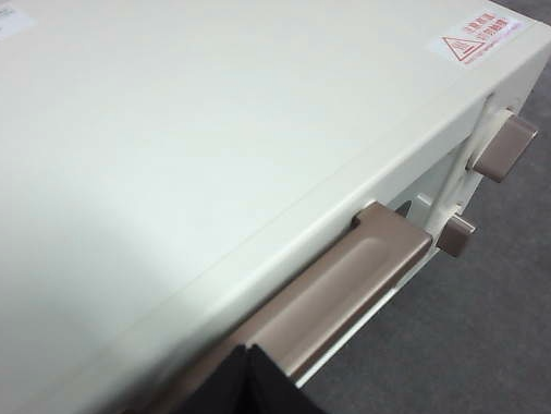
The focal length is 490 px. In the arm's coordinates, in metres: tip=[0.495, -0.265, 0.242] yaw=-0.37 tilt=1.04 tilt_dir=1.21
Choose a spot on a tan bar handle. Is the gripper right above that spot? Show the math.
Tan bar handle: at (295, 327)
Spot straight below the gripper: (251, 403)
Error right in the picture: about 0.015 m
Error up in the picture: about 0.030 m
Picture right, in the arm's axes = (cos(yaw), sin(yaw)) = (cos(-0.37), sin(-0.37)) = (0.932, -0.362)
Picture up, in the arm's axes = (-sin(yaw), cos(yaw)) = (0.362, 0.932)
Move = error right * picture right + error up * picture up = 0.015 * (0.932, -0.362) + 0.030 * (0.362, 0.932) = (0.025, 0.023) m
New position = tip + move = (0.495, -0.265) + (0.025, 0.023) = (0.520, -0.242) m
Distance to move = sqrt(0.025^2 + 0.023^2) = 0.034 m
Lined up (within 0.02 m)? 0.034 >= 0.02, so no
